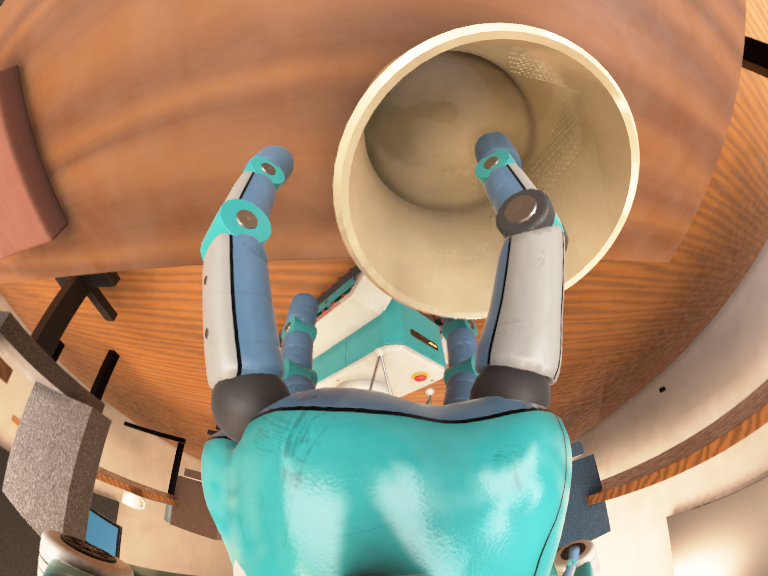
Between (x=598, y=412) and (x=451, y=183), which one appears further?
(x=598, y=412)

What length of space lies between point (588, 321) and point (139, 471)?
455.5 centimetres

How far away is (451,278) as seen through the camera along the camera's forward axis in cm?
11.9

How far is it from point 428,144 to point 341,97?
0.049 meters

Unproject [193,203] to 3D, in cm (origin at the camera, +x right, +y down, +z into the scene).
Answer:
(-12.1, -5.4, 15.1)

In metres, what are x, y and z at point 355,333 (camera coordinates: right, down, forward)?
(-0.077, 0.123, 0.776)

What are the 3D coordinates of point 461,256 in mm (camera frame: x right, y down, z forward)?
(36, -15, 131)

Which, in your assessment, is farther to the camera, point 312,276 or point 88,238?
point 312,276

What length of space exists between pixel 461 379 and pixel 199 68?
0.636 feet

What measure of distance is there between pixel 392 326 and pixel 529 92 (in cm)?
62.6

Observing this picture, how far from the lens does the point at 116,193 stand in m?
0.135

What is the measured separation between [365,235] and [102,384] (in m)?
1.884

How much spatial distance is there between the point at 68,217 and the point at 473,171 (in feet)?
1.053

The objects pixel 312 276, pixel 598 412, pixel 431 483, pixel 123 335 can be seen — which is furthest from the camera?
pixel 598 412

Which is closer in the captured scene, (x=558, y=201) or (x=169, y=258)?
(x=558, y=201)

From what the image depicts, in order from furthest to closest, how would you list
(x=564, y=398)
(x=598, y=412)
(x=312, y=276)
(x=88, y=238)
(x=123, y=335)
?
(x=598, y=412) > (x=564, y=398) > (x=123, y=335) > (x=312, y=276) > (x=88, y=238)

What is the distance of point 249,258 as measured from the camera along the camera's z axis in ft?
0.190

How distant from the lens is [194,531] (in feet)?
3.925

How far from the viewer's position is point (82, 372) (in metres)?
1.472

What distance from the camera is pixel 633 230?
17.1 centimetres

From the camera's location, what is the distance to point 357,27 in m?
0.093

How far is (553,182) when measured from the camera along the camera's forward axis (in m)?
0.114

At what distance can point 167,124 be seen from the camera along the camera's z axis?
0.371ft
